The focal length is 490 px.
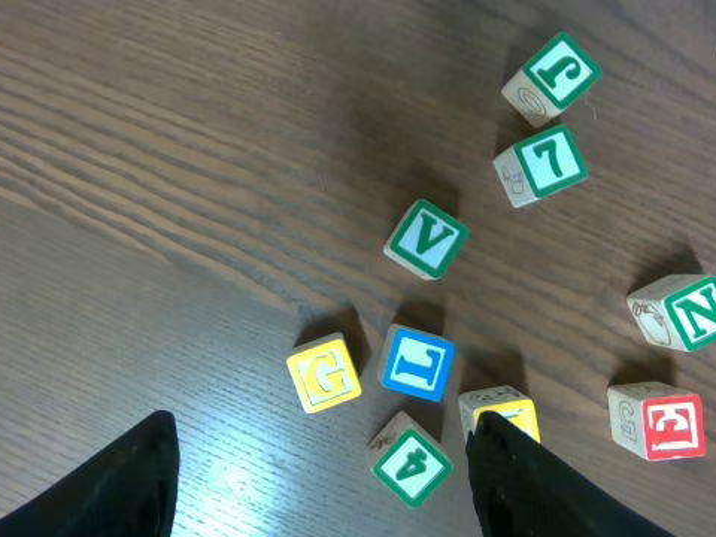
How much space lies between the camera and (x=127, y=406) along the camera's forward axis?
0.262 meters

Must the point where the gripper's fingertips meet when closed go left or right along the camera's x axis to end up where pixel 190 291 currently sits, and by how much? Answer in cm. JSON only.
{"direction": "left", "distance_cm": 8.6}

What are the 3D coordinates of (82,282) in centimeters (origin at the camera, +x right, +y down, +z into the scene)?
(-15.6, 0.8, 26.2)

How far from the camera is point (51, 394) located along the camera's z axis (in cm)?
25.9

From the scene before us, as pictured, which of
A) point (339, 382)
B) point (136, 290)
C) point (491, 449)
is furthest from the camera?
point (136, 290)

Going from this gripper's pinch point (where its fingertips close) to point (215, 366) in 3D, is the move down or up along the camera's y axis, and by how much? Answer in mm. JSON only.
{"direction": "down", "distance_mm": 21}

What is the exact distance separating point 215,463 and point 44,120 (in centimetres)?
21.8

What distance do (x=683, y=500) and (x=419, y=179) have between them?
0.750 ft

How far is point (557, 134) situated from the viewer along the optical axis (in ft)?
0.814

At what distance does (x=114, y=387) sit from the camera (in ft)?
0.857

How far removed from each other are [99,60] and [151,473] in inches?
10.53

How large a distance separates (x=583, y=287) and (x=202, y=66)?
248 millimetres

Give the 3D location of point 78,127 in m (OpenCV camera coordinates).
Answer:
(-0.160, -0.081, 0.264)

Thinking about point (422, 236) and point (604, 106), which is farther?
point (604, 106)

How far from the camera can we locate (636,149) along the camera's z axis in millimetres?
282

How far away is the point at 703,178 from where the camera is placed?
283 millimetres

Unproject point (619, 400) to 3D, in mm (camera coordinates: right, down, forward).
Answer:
(138, 70, 267)

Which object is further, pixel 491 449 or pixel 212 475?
pixel 212 475

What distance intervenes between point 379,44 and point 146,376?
0.750 ft

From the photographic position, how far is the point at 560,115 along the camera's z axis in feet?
0.917

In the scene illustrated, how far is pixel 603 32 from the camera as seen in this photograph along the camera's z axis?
11.11 inches

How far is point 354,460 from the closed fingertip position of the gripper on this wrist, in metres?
0.189

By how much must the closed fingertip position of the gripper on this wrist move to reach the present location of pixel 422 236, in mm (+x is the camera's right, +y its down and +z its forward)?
(40, -50, 148)

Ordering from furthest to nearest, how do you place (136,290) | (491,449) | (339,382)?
(136,290) > (339,382) > (491,449)

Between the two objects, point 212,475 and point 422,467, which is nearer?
point 422,467

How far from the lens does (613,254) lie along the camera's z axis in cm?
27.9
